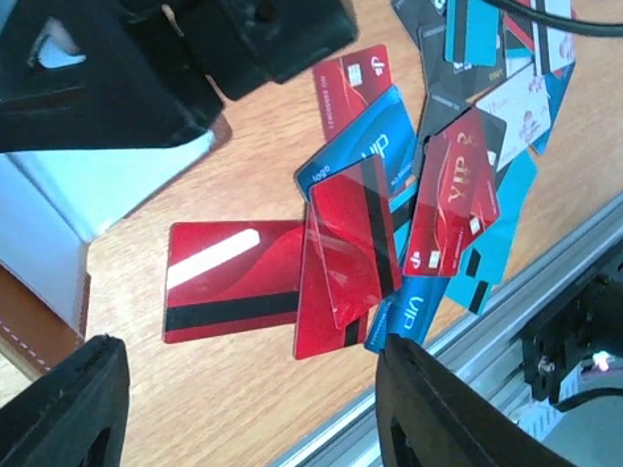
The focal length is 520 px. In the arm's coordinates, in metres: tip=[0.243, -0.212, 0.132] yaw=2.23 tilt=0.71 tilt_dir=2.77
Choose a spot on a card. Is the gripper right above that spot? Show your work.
Card: pixel (233, 271)
Going straight down, the gripper lands at: (72, 248)
Offset right in the image ≈ 0.077 m
Offset up in the image ≈ -0.024 m
Image right, in the arm's axes = (cos(yaw), sin(yaw)) = (cos(2.23), sin(2.23)) = (-0.612, 0.790)
Image up, in the arm's axes = (-sin(yaw), cos(yaw)) = (-0.790, -0.612)
Move = offset right × image right + offset up × image up = 0.077 × (-0.612, 0.790) + (-0.024) × (-0.790, -0.612) = (-0.028, 0.076) m
Goal = tip + move = (0.243, -0.212) + (-0.028, 0.076) = (0.215, -0.136) m
Length of the move = √((-0.028)² + 0.076²) = 0.081 m
Lined up (within 0.02 m)? 0.081 ≥ 0.02, so no
